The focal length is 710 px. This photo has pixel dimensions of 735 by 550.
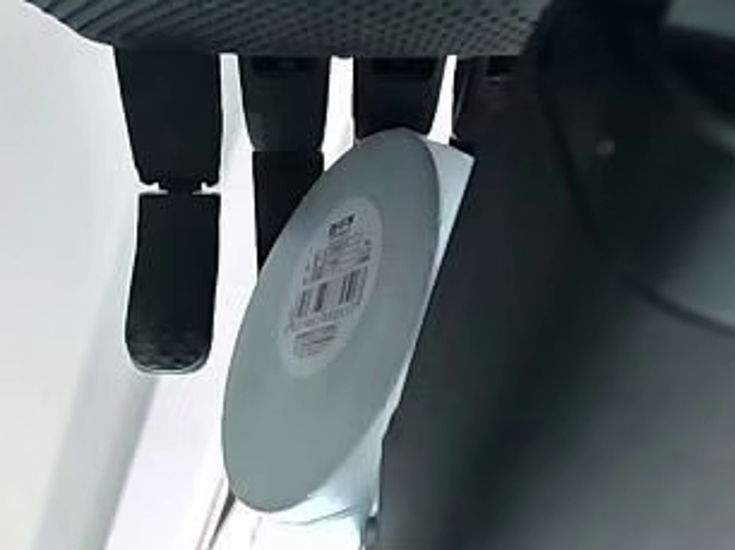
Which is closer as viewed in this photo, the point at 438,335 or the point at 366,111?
the point at 438,335

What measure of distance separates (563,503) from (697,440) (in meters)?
0.01

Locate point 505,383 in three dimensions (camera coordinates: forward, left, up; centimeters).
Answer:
(5.4, -1.0, -0.8)

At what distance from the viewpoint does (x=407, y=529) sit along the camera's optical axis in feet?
0.22

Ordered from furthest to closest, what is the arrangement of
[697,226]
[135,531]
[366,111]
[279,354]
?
[135,531], [366,111], [279,354], [697,226]

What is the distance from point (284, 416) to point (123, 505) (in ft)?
1.23

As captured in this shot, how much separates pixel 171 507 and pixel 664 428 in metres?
0.42

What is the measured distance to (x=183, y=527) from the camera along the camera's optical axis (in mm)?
428

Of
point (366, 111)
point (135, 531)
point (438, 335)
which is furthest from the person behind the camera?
point (135, 531)

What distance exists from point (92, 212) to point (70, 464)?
16.4cm

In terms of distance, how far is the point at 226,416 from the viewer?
127 millimetres

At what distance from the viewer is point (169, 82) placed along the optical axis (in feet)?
0.40

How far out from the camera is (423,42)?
3.87 inches

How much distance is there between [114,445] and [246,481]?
0.37m

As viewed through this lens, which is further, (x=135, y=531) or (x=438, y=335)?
(x=135, y=531)

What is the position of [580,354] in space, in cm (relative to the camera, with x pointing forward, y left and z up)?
(4.9, -1.5, -0.5)

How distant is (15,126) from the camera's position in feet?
1.36

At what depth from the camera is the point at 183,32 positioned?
0.324ft

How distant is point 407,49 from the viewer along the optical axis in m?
0.10

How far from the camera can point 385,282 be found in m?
0.10

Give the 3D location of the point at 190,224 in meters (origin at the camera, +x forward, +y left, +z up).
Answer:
(0.140, 0.035, 0.010)

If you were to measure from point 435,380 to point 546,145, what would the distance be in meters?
0.02

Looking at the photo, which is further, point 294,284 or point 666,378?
point 294,284
